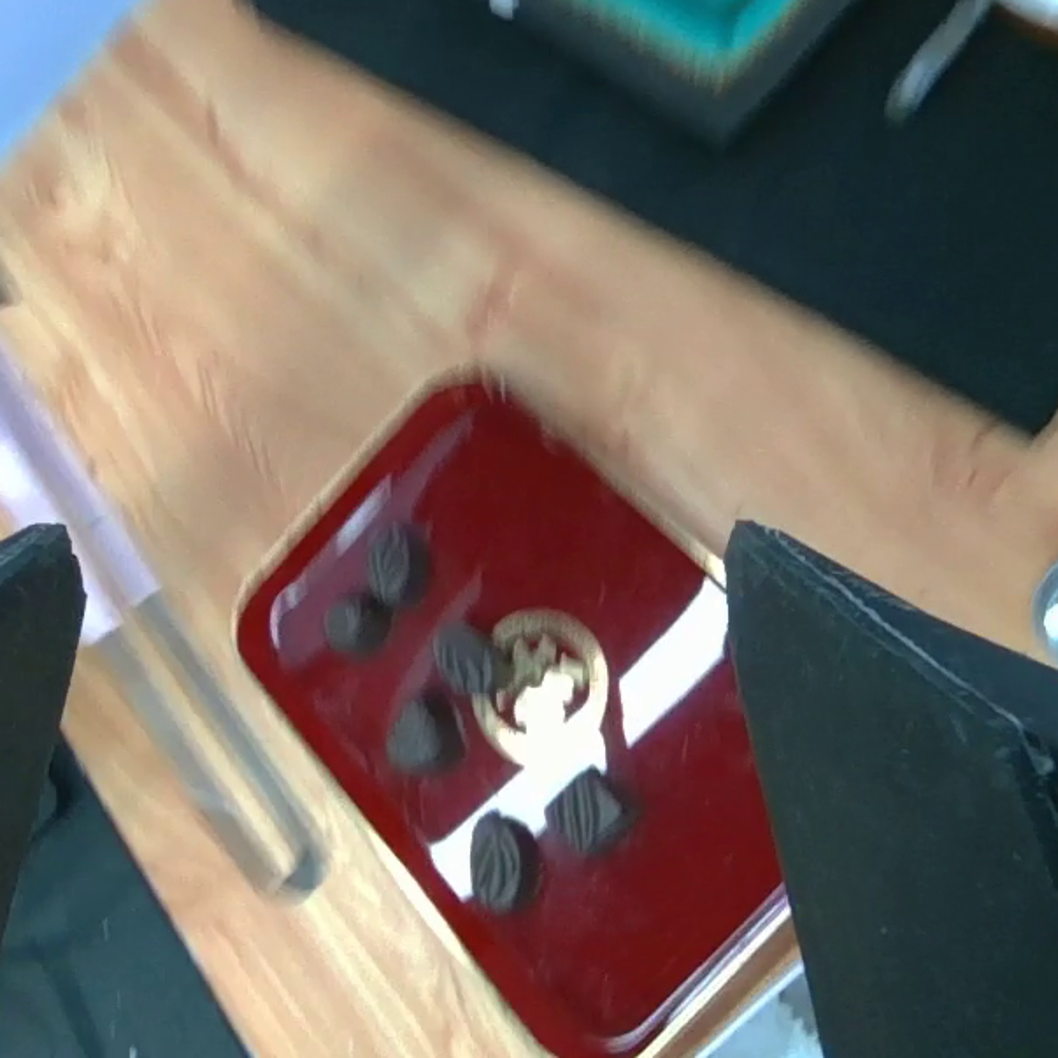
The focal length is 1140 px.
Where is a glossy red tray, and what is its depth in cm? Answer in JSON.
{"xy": [604, 958], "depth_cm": 40.5}
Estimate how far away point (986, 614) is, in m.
0.39
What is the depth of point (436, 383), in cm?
51.3
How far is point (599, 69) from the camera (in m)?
0.51
